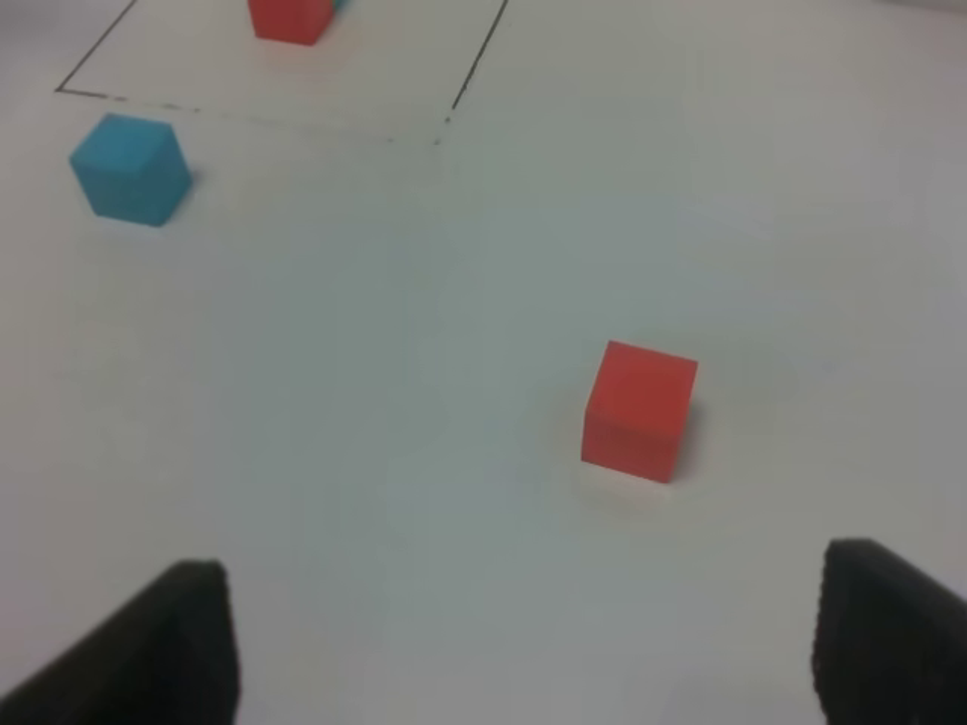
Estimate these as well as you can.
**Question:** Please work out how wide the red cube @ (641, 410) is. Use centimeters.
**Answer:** Just about 4.0cm.

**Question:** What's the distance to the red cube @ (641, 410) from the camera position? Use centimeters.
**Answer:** Its depth is about 37.3cm.

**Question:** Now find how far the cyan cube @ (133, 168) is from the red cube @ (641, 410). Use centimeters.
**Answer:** That's roughly 28.2cm.

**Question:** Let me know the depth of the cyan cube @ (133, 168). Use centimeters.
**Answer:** That's 46.5cm.

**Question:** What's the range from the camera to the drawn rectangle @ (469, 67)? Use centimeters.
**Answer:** Looks like 58.3cm.

